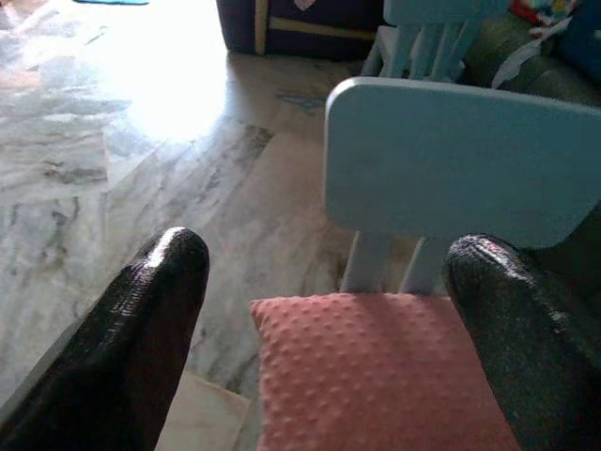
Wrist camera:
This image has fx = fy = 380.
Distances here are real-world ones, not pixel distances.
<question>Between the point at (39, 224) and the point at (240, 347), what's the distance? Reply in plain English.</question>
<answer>The Euclidean distance from the point at (39, 224) to the point at (240, 347) measures 61.8 centimetres.</answer>
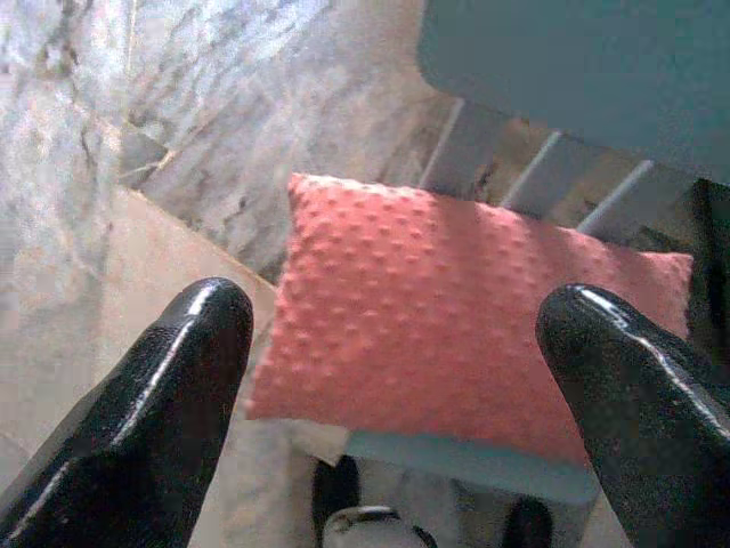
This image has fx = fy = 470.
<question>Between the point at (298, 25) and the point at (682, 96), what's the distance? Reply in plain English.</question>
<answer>The Euclidean distance from the point at (298, 25) to the point at (682, 96) measures 79.6 centimetres.</answer>
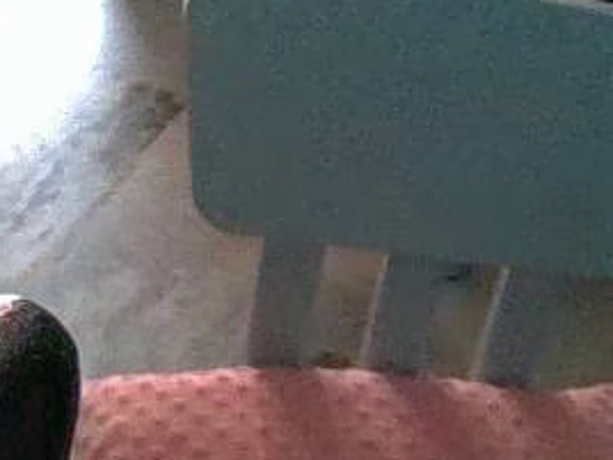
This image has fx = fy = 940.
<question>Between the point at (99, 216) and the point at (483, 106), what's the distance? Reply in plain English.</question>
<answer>The Euclidean distance from the point at (99, 216) to the point at (483, 106) measures 82.4 centimetres.</answer>
